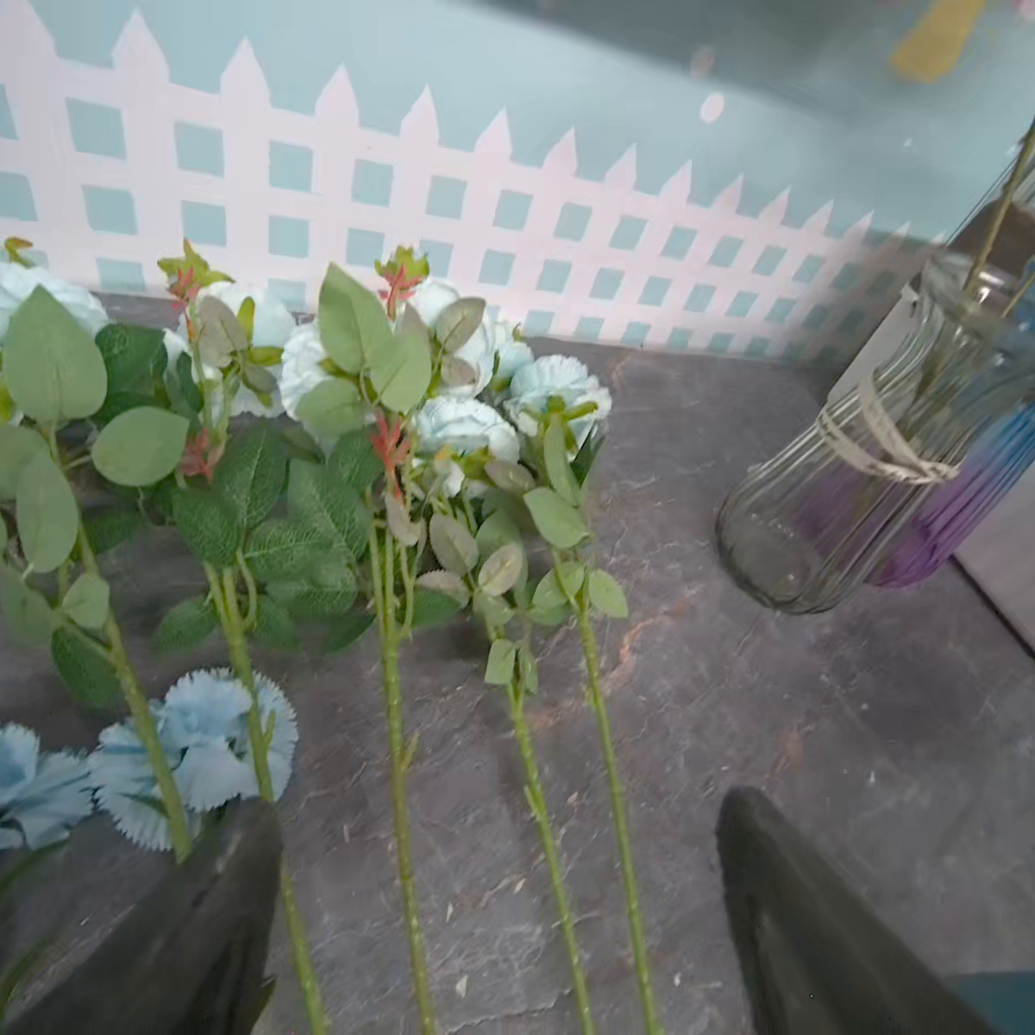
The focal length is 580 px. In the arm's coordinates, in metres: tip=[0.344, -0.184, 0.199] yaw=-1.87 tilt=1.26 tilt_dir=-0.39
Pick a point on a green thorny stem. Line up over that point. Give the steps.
Green thorny stem: pixel (381, 548)
Where the gripper would land: (360, 989)
Error right in the picture ≈ -0.022 m (measured parallel to the ground, though from here the point appears right of the landing spot)
Error up in the picture ≈ 0.155 m
Picture right, in the arm's axes = (cos(yaw), sin(yaw)) = (cos(-1.87), sin(-1.87)) = (-0.295, -0.956)
Picture up, in the arm's axes = (-sin(yaw), cos(yaw)) = (0.956, -0.295)
Move = error right * picture right + error up * picture up = -0.022 * (-0.295, -0.956) + 0.155 * (0.956, -0.295) = (0.155, -0.025) m
Target = tip + move = (0.344, -0.184) + (0.155, -0.025) = (0.499, -0.209) m
Distance to move = sqrt(0.155^2 + (-0.025)^2) = 0.157 m
Lined up before moving (within 0.02 m)? 0.157 >= 0.02, so no
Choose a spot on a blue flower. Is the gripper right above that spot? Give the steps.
Blue flower: pixel (197, 717)
Where the gripper would land: (360, 989)
Error right in the picture ≈ -0.077 m
Error up in the picture ≈ 0.067 m
Picture right, in the arm's axes = (cos(yaw), sin(yaw)) = (cos(-1.87), sin(-1.87)) = (-0.295, -0.956)
Picture up, in the arm's axes = (-sin(yaw), cos(yaw)) = (0.956, -0.295)
Move = error right * picture right + error up * picture up = -0.077 * (-0.295, -0.956) + 0.067 * (0.956, -0.295) = (0.087, 0.054) m
Target = tip + move = (0.344, -0.184) + (0.087, 0.054) = (0.431, -0.130) m
Distance to move = sqrt(0.087^2 + 0.054^2) = 0.102 m
Lined up (within 0.02 m)? 0.102 >= 0.02, so no
